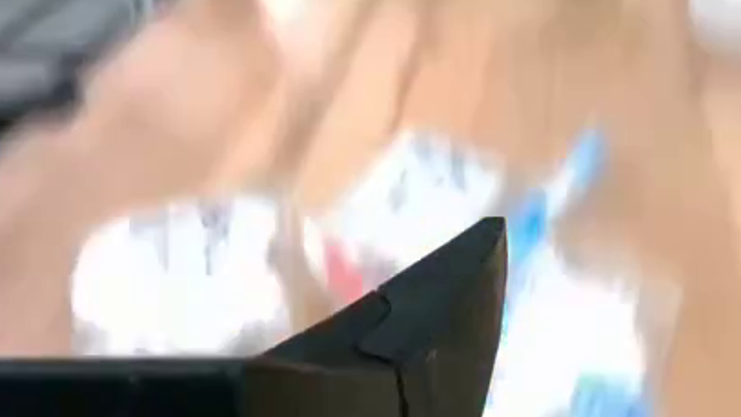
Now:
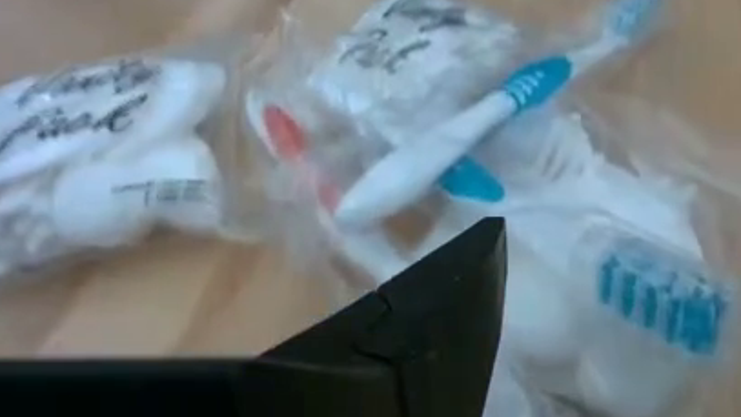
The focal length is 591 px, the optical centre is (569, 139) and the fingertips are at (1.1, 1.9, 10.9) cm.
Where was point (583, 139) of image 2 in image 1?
[554, 266]
